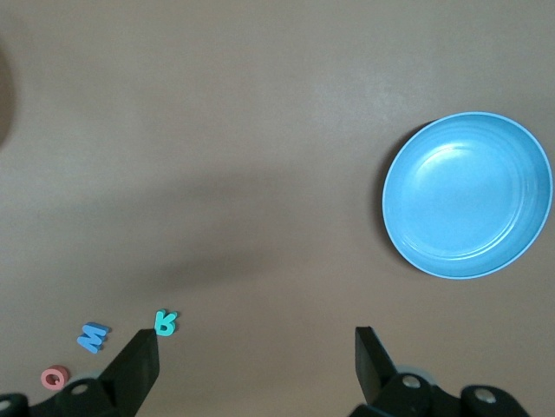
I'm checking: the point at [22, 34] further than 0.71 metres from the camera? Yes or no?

no

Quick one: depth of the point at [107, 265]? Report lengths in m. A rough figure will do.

Approximately 0.44 metres.

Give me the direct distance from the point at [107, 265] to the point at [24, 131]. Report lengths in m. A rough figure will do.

That's roughly 0.19 metres.

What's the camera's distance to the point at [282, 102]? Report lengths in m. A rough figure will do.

Its depth is about 0.40 metres.

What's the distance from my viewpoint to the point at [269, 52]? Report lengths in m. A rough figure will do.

Its depth is about 0.39 metres.

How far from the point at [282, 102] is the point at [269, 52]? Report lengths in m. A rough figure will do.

0.06 metres or so.

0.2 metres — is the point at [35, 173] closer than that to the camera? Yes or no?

no

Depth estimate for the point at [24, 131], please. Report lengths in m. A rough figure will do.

0.41 metres, roughly.

